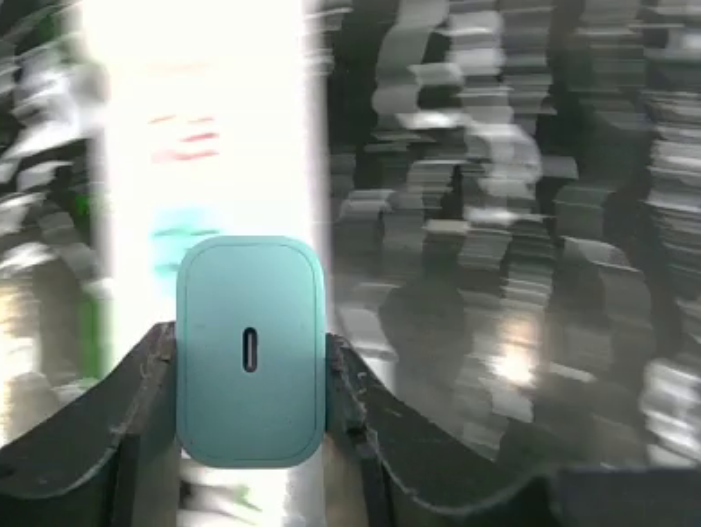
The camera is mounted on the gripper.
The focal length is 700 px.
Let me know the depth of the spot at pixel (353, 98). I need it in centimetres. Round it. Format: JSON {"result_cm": 31}
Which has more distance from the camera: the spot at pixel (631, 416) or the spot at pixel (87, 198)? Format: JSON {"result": "spot at pixel (631, 416)"}
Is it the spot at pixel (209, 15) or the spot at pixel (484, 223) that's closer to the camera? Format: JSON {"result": "spot at pixel (209, 15)"}
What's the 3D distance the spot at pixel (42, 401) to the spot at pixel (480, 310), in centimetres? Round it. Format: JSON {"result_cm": 20}
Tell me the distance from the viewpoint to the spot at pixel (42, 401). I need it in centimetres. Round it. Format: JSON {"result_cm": 27}
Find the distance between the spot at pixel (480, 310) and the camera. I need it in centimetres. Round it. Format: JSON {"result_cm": 33}
